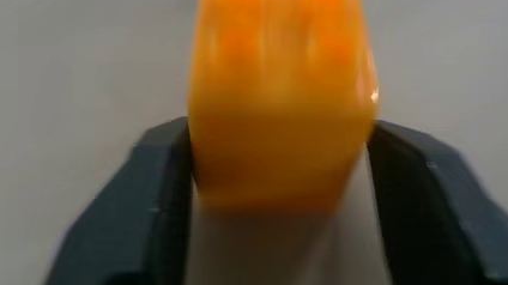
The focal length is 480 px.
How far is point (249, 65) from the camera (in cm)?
8.2
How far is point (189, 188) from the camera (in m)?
0.094
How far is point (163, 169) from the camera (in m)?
0.073
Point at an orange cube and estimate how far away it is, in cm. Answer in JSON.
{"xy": [284, 84], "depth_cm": 8.1}
